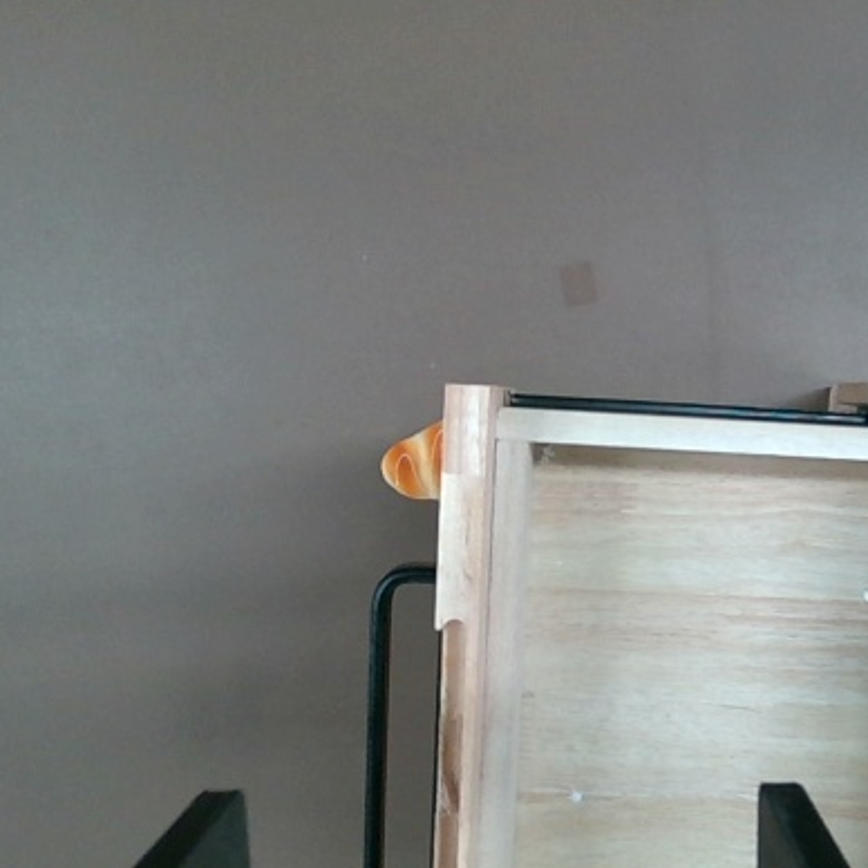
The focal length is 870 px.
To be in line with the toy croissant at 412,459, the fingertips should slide 8.7 centimeters to the left.
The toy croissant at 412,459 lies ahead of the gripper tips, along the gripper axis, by 43.8 centimeters.
